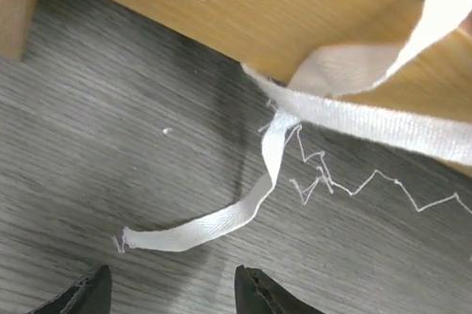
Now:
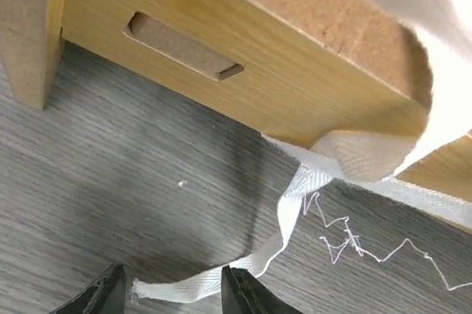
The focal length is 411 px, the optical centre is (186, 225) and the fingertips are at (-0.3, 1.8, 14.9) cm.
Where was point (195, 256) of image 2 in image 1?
[184, 205]
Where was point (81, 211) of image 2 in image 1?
[65, 160]
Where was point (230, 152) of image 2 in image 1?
[213, 97]
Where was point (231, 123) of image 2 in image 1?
[212, 66]
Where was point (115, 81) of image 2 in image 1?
[93, 25]
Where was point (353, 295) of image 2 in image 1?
[341, 240]
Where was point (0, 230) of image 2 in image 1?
out of view
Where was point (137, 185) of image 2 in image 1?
[121, 133]
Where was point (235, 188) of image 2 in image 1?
[220, 135]
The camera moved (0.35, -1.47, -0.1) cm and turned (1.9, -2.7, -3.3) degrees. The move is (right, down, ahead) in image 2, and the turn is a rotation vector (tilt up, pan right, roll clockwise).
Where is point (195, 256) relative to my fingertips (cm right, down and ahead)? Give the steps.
In image 1: (184, 205)
Lens distortion: small
Without the rotation = (184, 205) rotated by (-1.9, 2.7, 3.3) degrees = (204, 219)
Shift in y = 219 - 256 = -37 px
Pixels from centre = 219 - 225 = -6 px
Depth = (focal length · move down - pixels from centre · move ahead) / shift = (411 · (-1.47) - (-6) · (-0.1)) / (-37) = (-604.17 - 0.6) / (-37) = -604.77 / (-37) = 16.3 cm
Right of the camera = (x - centre x) · depth / focal length = (195 - 186) · 16.3 / 411 = 0.4 cm
Down from the camera = (y - centre y) · depth / focal length = (256 - 225) · 16.3 / 411 = 1.2 cm
Offset = (right, down, depth) - fingertips = (0.4, 1.2, 16.3) - (-0.3, 1.8, 14.9) = (0.7, -0.6, 1.4) cm
Between the fingers? maybe
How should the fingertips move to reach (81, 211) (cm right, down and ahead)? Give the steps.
In image 1: (65, 160)
Lens distortion: small
Without the rotation = (65, 160) rotated by (-1.9, 2.7, 3.3) degrees = (90, 168)
Shift in y = 168 - 211 = -43 px
Pixels from centre = 168 - 225 = -57 px
Depth = (focal length · move down - pixels from centre · move ahead) / shift = (411 · (-1.47) - (-57) · (-0.1)) / (-43) = (-604.17 - 5.7) / (-43) = -609.87 / (-43) = 14.2 cm
Right of the camera = (x - centre x) · depth / focal length = (81 - 186) · 14.2 / 411 = -3.6 cm
Down from the camera = (y - centre y) · depth / focal length = (211 - 225) · 14.2 / 411 = -0.5 cm
Offset = (right, down, depth) - fingertips = (-3.6, -0.5, 14.2) - (-0.3, 1.8, 14.9) = (-3.3, -2.3, -0.7) cm
Between the fingers? no
